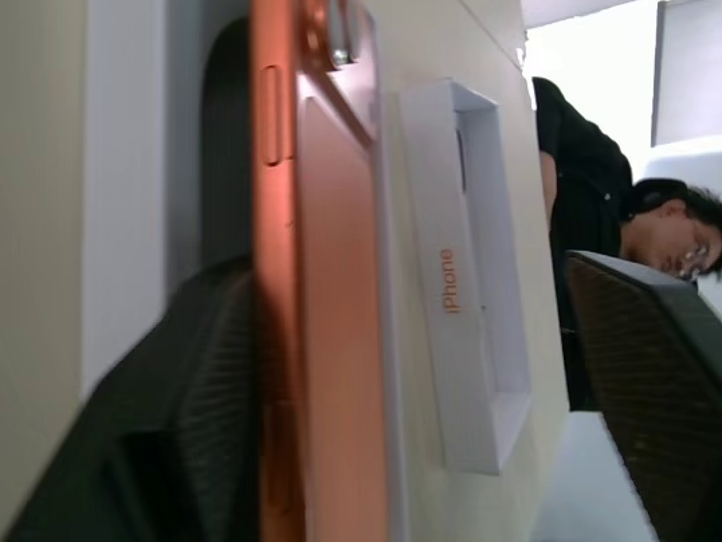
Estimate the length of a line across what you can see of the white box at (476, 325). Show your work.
True span ≈ 19.6 cm
Edge pixels: (446, 81), (495, 474)
Apparent span = √((495 - 446)² + (474 - 81)²) = 396 px
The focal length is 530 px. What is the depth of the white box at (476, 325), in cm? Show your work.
Distance from the camera = focal length × true span / apparent span = 530 × 19.6 / 396 = 26.2 cm
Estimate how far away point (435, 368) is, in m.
0.262
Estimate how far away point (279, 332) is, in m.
0.080
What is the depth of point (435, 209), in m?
0.263
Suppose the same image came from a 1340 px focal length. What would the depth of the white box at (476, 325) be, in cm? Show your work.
Distance from the camera = focal length × true span / apparent span = 1340 × 19.6 / 396 = 66.3 cm
